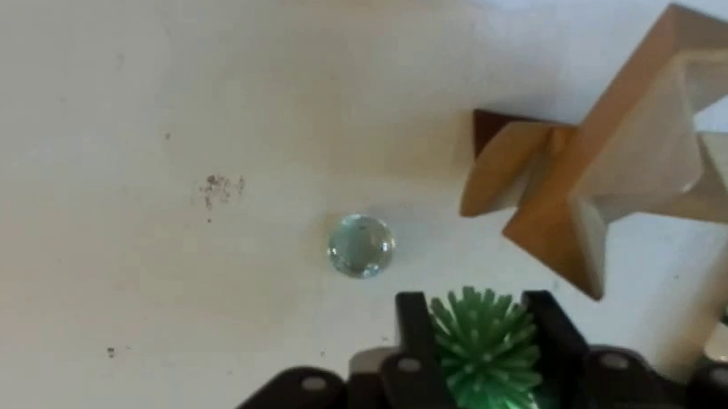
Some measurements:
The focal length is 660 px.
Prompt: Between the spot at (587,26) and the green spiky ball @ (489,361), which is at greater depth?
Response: spot at (587,26)

